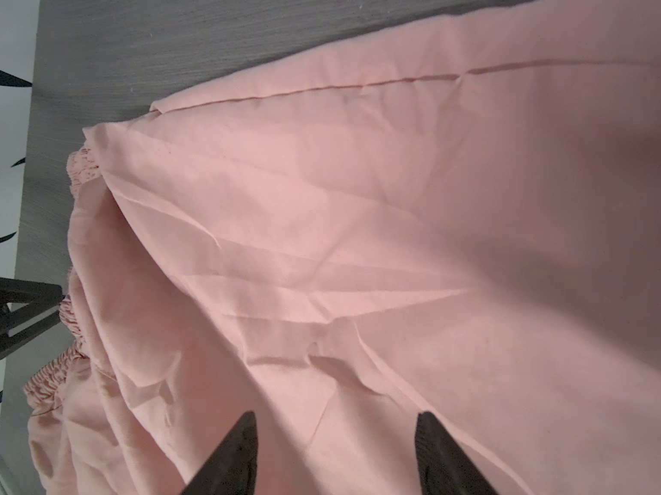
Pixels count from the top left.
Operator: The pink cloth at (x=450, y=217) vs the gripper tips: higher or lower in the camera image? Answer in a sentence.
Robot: The pink cloth at (x=450, y=217) is higher in the camera image.
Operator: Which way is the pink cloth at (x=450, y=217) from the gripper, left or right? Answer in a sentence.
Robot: For alignment with the pink cloth at (x=450, y=217), the direction of travel is right.
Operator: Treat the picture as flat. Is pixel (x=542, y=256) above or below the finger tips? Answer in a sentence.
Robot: Pixel (x=542, y=256) appears above the finger tips in the picture.
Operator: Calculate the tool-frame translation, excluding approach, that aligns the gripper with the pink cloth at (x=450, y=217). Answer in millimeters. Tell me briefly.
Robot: It's 60 millimeters right and 35 millimeters up.
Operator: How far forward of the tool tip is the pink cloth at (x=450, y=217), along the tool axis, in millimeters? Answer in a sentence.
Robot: Only counting the approach direction, the pink cloth at (x=450, y=217) is forward of the fingertip plane by 87 millimeters.
